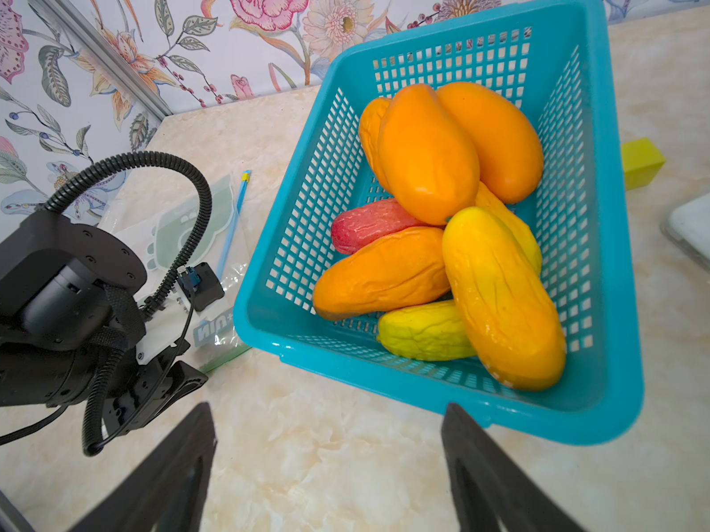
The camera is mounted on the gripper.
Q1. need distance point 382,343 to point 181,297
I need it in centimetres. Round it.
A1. 19

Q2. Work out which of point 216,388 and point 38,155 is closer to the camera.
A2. point 216,388

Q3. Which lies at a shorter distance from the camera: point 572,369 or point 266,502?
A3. point 572,369

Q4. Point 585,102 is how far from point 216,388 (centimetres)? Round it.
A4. 43

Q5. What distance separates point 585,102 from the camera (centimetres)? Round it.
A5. 24

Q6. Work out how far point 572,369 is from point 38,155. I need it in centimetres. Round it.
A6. 87

